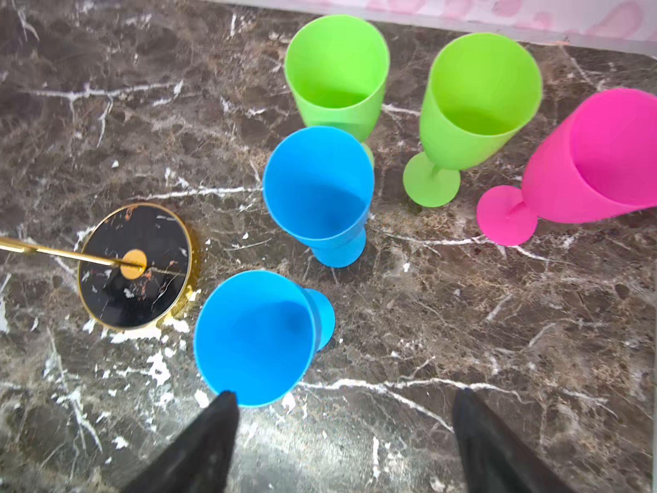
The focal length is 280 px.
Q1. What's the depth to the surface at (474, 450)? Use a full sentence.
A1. The distance from the camera to the surface at (474, 450) is 8 centimeters.

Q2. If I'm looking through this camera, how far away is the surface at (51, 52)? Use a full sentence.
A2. The photo places the surface at (51, 52) at a depth of 48 centimeters.

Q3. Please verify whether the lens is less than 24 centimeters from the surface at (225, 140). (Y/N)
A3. N

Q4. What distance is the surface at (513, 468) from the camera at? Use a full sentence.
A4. The camera sees the surface at (513, 468) at a depth of 6 centimeters.

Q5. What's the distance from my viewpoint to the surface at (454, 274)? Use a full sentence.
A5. In camera coordinates, the surface at (454, 274) has a depth of 34 centimeters.

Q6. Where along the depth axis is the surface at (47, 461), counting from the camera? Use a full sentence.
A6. The range from the camera to the surface at (47, 461) is 36 centimeters.

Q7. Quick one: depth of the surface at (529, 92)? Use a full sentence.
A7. The surface at (529, 92) is at a depth of 21 centimeters.

